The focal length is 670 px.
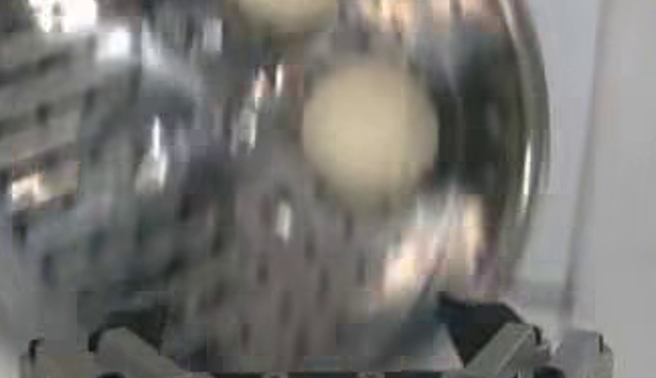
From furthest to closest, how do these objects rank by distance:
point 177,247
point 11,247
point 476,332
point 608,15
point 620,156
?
point 608,15, point 620,156, point 177,247, point 11,247, point 476,332

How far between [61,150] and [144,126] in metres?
0.04

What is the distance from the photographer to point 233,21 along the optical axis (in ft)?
1.19

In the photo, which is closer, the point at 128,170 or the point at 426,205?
the point at 128,170

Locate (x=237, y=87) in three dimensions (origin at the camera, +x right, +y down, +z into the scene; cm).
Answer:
(-5.0, -5.5, 35.9)

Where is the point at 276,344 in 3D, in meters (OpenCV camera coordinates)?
(-0.028, 0.081, 0.351)

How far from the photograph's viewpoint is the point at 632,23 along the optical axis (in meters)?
0.62

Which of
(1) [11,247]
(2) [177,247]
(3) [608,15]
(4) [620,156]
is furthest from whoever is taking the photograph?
(3) [608,15]

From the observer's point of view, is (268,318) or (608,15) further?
(608,15)

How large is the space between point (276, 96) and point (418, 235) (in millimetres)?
109

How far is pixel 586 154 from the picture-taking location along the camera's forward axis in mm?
612

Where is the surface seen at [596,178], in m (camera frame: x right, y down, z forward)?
(0.233, -0.010, 0.602)

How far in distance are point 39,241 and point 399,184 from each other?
0.18m

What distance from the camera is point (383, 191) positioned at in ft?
1.13

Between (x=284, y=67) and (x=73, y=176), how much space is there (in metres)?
0.13

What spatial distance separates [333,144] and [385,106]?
0.03 metres

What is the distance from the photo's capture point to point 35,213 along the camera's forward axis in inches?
12.53

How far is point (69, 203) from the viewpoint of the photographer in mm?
324

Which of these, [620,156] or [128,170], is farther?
[620,156]

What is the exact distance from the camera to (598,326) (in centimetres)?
54.7

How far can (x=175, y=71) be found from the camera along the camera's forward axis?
34.9 cm

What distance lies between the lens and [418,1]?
371mm

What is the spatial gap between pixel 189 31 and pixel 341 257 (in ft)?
0.49
